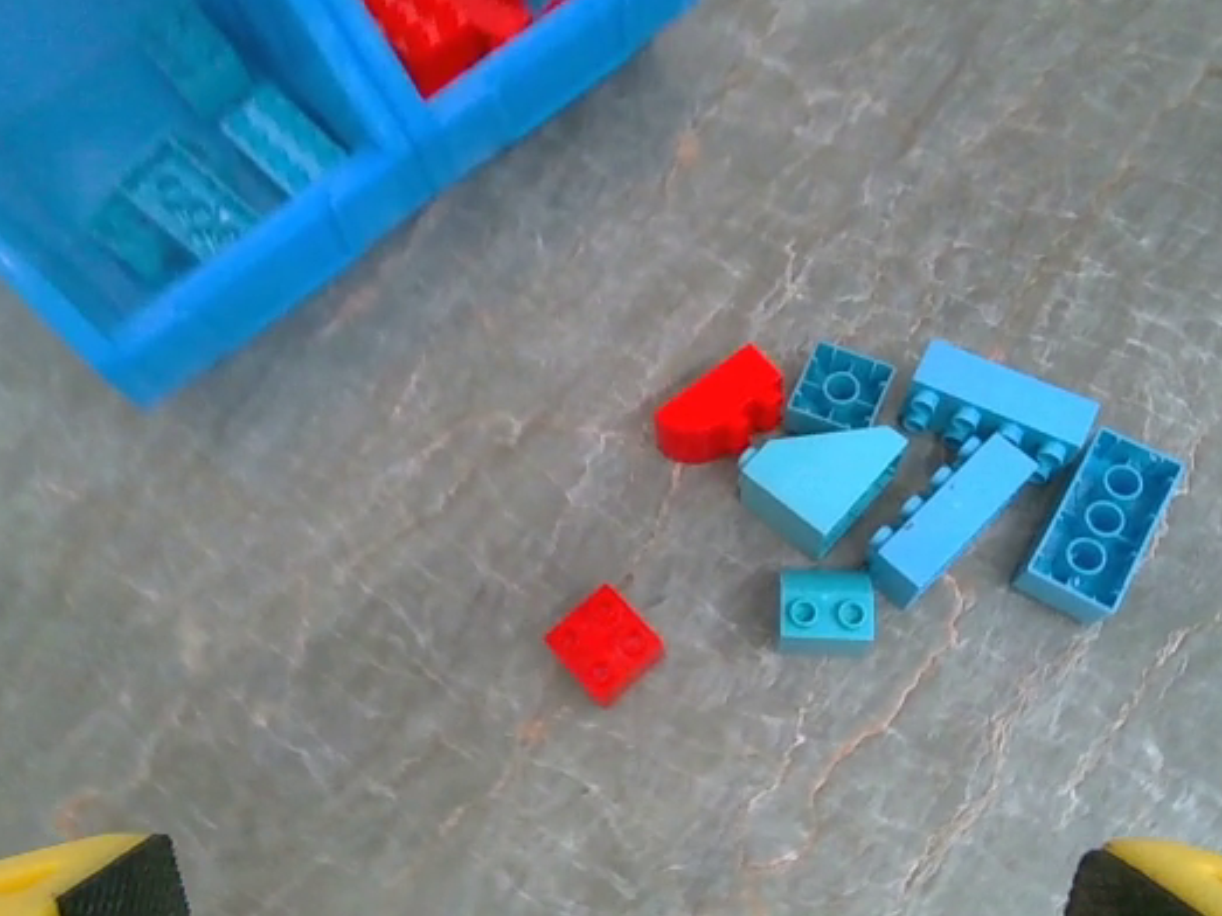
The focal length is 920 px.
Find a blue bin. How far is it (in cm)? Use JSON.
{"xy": [73, 129], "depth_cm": 46.0}
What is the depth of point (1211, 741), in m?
0.314
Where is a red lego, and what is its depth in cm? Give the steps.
Location: (603, 641)
Endpoints: (575, 611), (636, 679)
Size in the image = √((636 - 575)² + (679 - 611)²) = 91 px
Physical size ≈ 3.3 cm
Depth = focal length × physical size / size in the image = 920 × 3.3 / 91 = 33.4 cm
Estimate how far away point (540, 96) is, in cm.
39.3
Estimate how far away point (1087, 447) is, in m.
0.347
